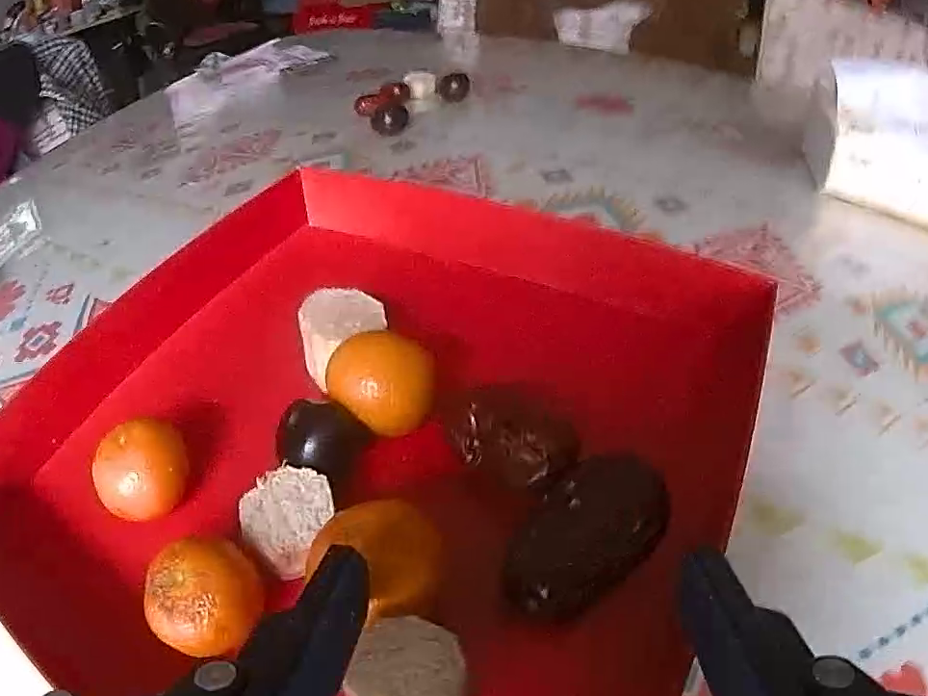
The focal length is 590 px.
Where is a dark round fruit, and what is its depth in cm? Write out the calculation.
Location: (322, 435)
Opposite edges: (307, 467), (338, 405)
Apparent size = sqrt((338 - 307)^2 + (467 - 405)^2) = 69 px
Physical size ≈ 2.1 cm
Depth = focal length * physical size / apparent size = 590 * 2.1 / 69 = 18.0 cm
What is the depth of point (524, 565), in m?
0.140
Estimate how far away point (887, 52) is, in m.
0.638
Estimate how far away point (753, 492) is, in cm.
18.5
